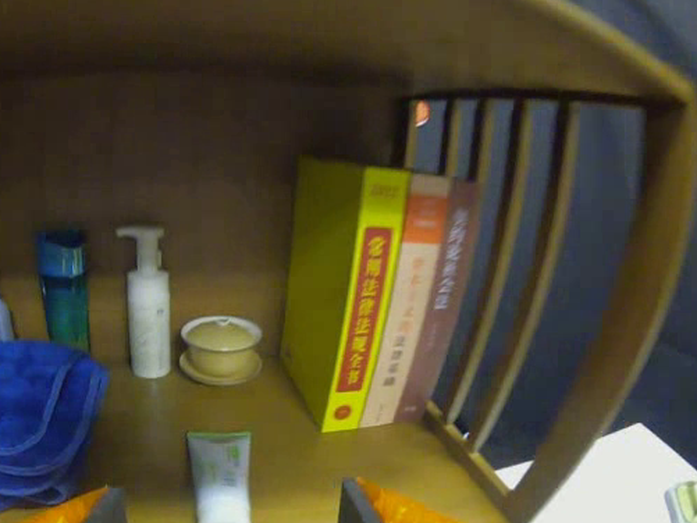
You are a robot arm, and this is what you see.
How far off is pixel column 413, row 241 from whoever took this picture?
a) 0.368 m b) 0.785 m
a
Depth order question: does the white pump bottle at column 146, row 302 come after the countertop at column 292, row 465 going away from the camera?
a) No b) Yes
b
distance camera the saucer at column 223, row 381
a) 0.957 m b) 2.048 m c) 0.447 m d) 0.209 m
c
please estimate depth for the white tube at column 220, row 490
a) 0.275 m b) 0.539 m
a
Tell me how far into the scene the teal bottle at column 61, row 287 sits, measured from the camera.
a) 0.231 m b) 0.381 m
b
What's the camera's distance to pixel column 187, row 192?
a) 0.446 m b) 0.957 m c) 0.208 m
a
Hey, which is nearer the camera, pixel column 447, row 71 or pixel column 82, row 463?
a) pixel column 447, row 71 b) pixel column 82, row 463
b
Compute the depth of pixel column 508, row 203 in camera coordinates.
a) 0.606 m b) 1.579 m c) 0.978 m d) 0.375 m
d
